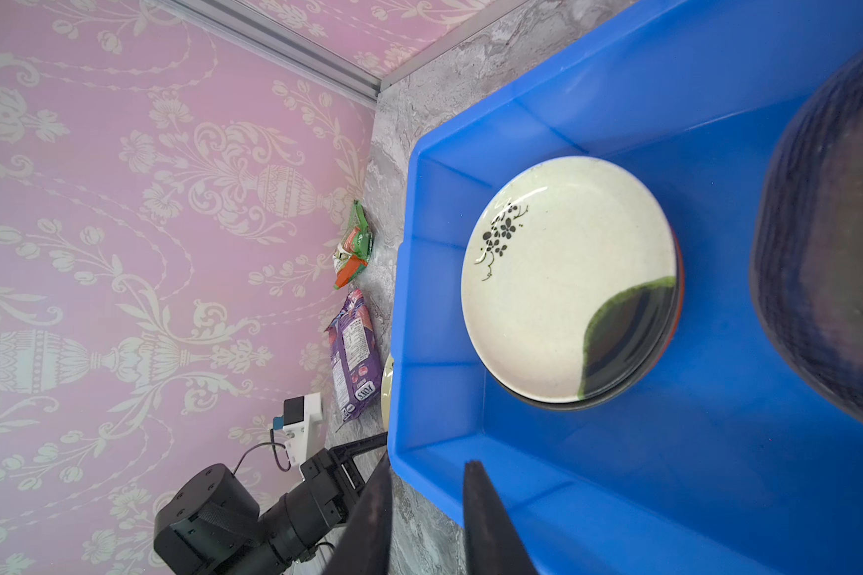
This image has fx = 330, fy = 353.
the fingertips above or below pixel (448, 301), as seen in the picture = below
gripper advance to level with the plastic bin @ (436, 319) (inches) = 7.1
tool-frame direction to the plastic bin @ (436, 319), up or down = down
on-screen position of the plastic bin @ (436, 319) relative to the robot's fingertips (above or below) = above
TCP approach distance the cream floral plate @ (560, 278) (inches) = 6.0
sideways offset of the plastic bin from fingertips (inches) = right 0.5
